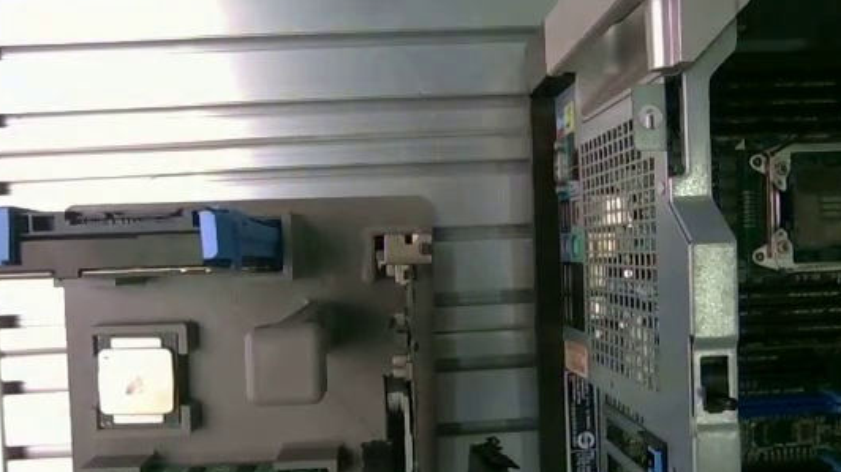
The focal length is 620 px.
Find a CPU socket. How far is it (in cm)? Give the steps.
Location: (837, 217)
Opposite edges: (830, 145), (833, 269)
Apparent size = √((833 - 830)² + (269 - 145)²) = 124 px
True size ≈ 7.4 cm
Depth = focal length · true size / apparent size = 620 · 7.4 / 124 = 37.0 cm
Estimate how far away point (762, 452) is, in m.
0.370
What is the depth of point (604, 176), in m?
0.289
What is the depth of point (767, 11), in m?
0.301
